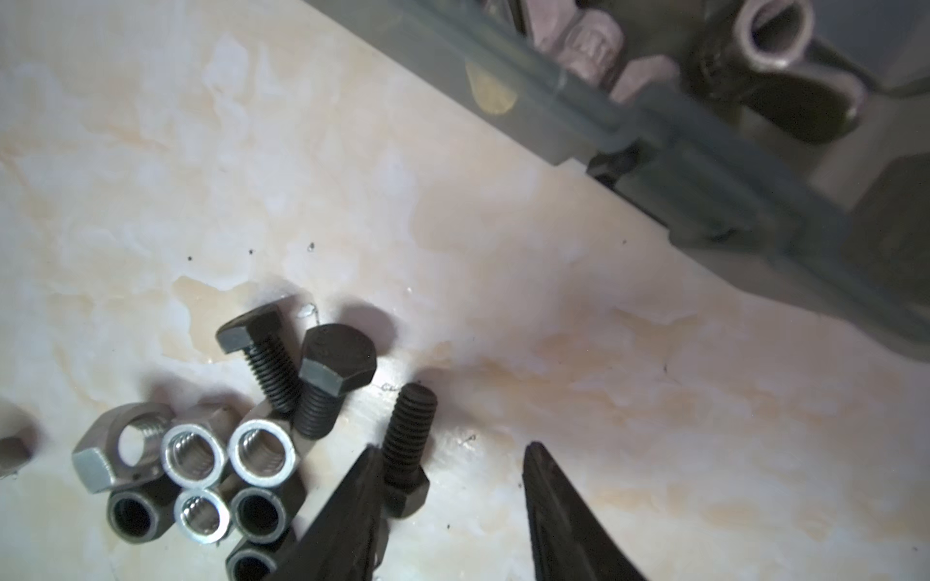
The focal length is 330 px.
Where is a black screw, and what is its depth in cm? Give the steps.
Pixel: (250, 333)
Edge pixels: (242, 315), (291, 412)
Span in pixels = sqrt((291 - 242)**2 + (412 - 315)**2) = 109 px
Actual span ~ 3.5 cm
Depth = focal length * actual span / span in pixels = 330 * 3.5 / 109 = 10.6 cm
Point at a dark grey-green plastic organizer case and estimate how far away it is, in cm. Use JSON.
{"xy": [744, 216], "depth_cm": 5.7}
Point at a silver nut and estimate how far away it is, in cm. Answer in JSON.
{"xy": [101, 468], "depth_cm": 10.2}
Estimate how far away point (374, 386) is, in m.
0.116
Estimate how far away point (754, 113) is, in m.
0.094
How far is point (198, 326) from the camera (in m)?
0.118
